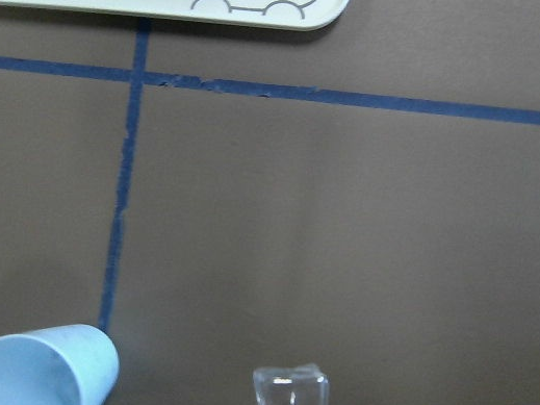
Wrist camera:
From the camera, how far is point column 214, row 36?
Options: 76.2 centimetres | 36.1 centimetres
36.1 centimetres
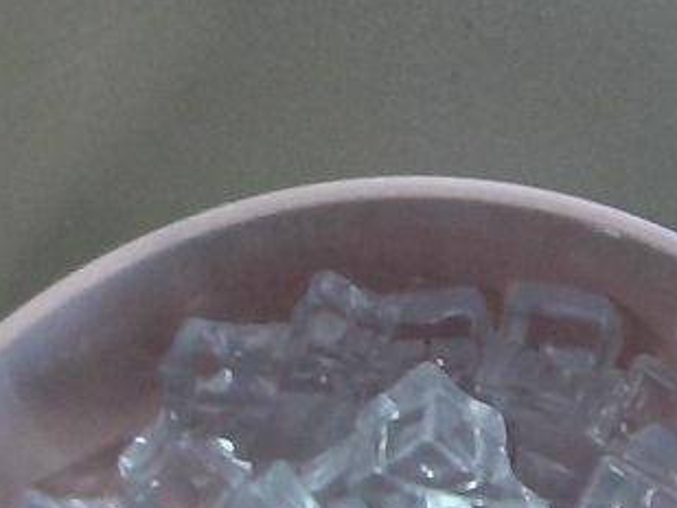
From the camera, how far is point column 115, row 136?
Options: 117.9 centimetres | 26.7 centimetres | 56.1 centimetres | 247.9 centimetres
26.7 centimetres
